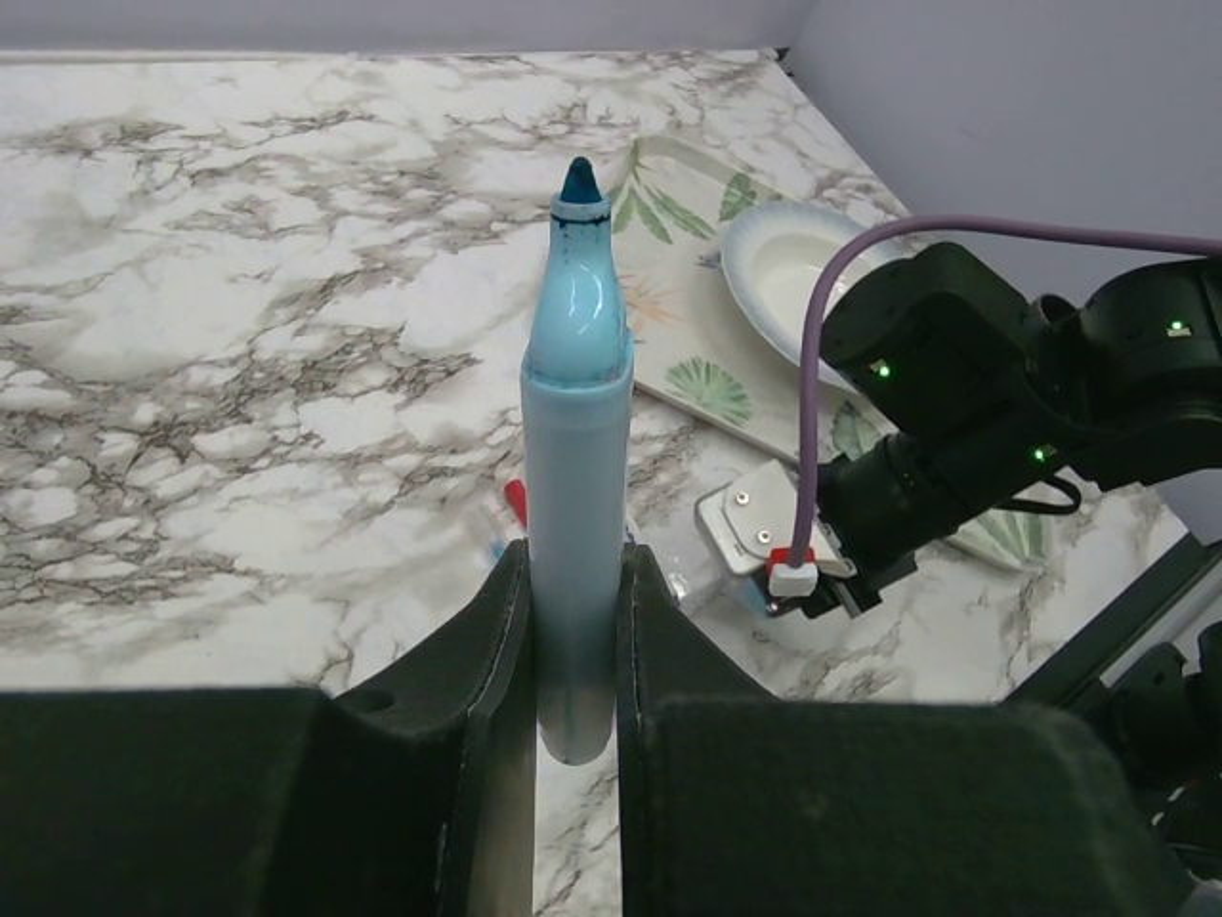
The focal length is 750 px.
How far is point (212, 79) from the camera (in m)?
0.568
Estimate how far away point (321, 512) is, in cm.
42.3
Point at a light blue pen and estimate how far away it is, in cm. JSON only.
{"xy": [579, 352], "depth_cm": 9.0}
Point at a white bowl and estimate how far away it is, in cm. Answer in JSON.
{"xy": [778, 247], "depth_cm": 64.2}
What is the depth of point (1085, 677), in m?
0.559
